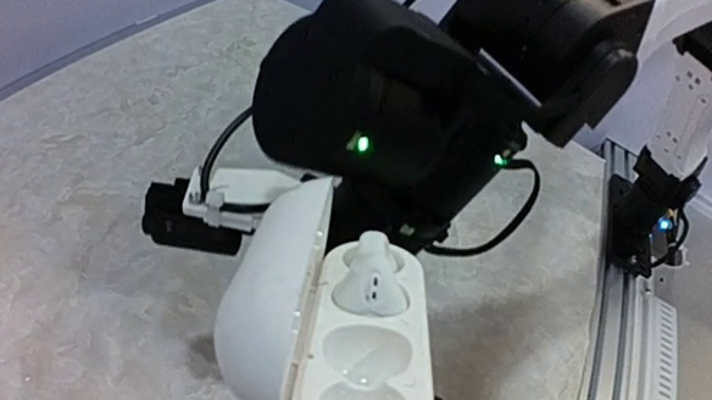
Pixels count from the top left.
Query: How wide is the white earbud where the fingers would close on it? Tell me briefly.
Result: Around 0.013 m across.
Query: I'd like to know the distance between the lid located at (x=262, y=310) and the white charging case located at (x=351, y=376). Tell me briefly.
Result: 0.021 m or so.
